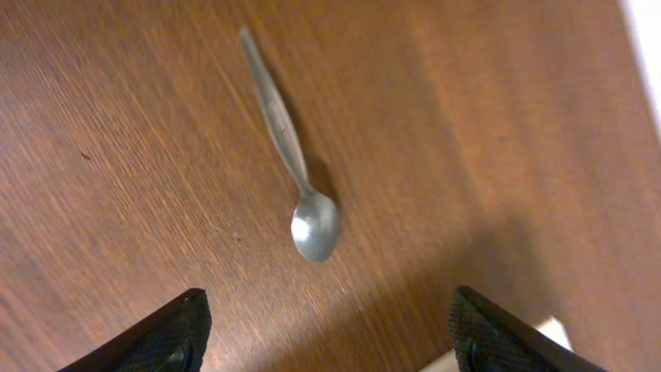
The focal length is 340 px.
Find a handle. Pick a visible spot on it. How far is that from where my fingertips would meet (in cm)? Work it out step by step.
Where the fingertips would meet: pixel (328, 305), depth: about 9.5 cm
Handle: pixel (274, 110), depth: about 18.2 cm
Forward = object depth - fingertip depth = 18.2 - 9.5 = 8.7 cm
Right of the fingertips: about -3.0 cm
Down from the fingertips: about -7.5 cm
Distance = sqrt(forward^2 + right^2 + down^2) = sqrt(8.7^2 + (-3.0)^2 + (-7.5)^2) = 11.9 cm
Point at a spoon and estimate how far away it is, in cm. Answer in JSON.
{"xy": [315, 222], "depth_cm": 18.4}
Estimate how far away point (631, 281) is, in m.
0.25
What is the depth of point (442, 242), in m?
0.21
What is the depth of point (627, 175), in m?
0.24
